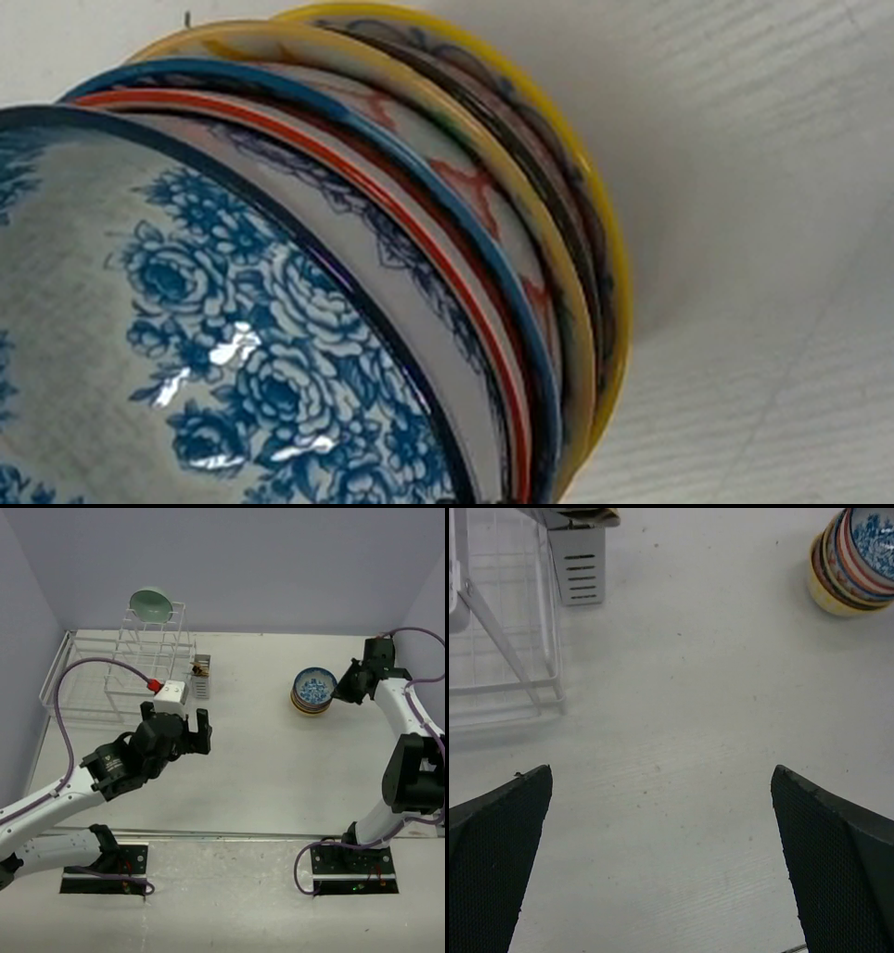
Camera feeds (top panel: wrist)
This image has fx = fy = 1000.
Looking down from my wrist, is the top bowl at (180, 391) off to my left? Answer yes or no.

Yes

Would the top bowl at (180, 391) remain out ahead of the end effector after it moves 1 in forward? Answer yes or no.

Yes

